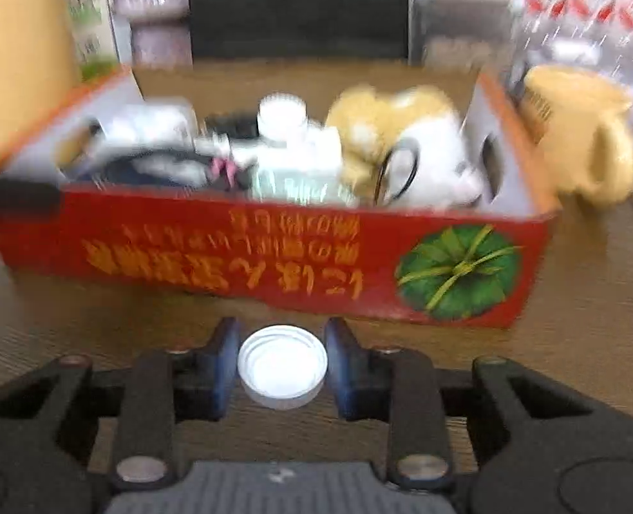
> Distance of the surface at x=366, y=97 from camera < 700mm?
Yep.
> What is the distance between the camera and the surface at x=481, y=390, in mm?
83mm.
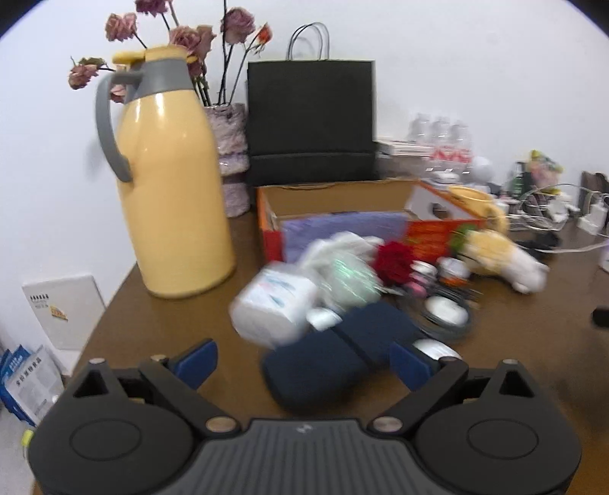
> Distance of the surface at x=204, y=335 from camera < 600mm?
Yep.
> What is the distance between the camera and the surface at x=243, y=117, in mm?
478mm.
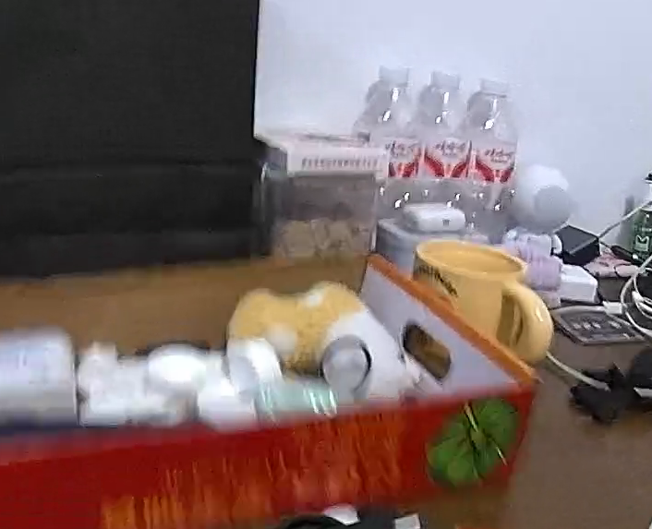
> Distance of the surface at x=195, y=490 from camera < 150mm?
Nope.
> What is the distance between the camera and the surface at x=111, y=200, in mm?
593mm.
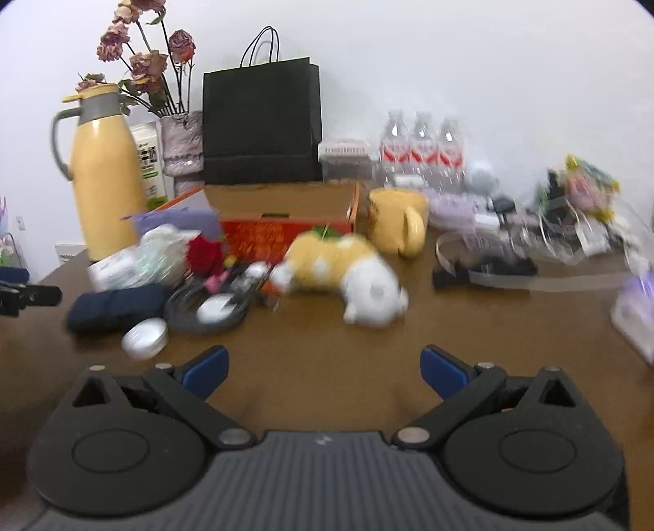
> Distance of the surface at x=105, y=351 from camera < 100mm?
Nope.
> What is the distance between the camera and the surface at x=255, y=272, in mm?
371mm.
